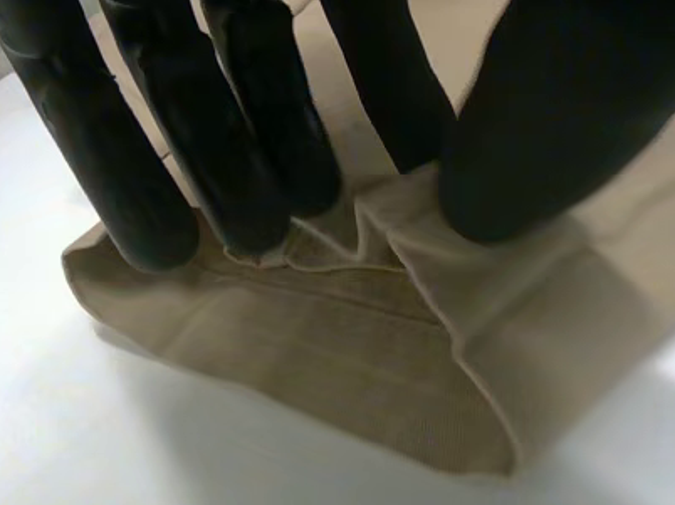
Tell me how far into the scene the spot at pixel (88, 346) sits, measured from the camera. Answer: Roughly 0.211 m.
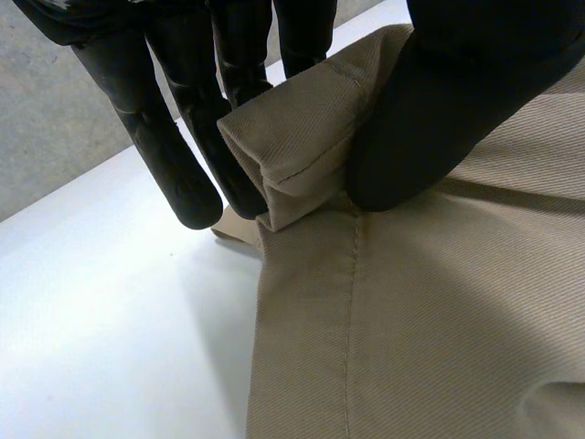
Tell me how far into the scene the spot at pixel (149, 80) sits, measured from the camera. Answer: Roughly 0.112 m.
